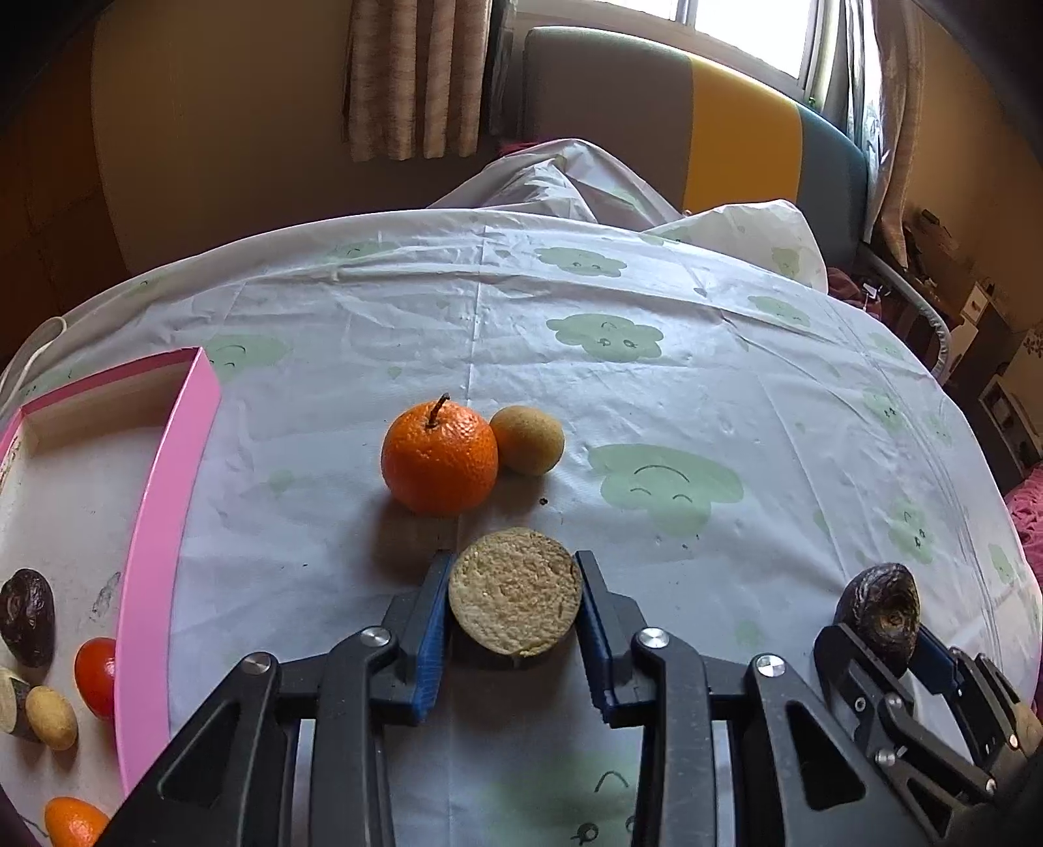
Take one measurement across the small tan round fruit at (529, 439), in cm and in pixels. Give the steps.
Physical span ≈ 2.5 cm
Endpoints: (520, 405), (539, 475)
Apparent span = √((539 - 520)² + (475 - 405)²) = 73 px
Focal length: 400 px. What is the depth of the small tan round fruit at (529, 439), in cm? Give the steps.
Distance from the camera = focal length · physical span / apparent span = 400 · 2.5 / 73 = 13.7 cm
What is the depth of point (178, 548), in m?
0.109
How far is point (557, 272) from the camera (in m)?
0.248
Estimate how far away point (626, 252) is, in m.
0.288
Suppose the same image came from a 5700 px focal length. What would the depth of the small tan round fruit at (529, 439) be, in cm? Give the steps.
Distance from the camera = focal length · physical span / apparent span = 5700 · 2.5 / 73 = 195.2 cm
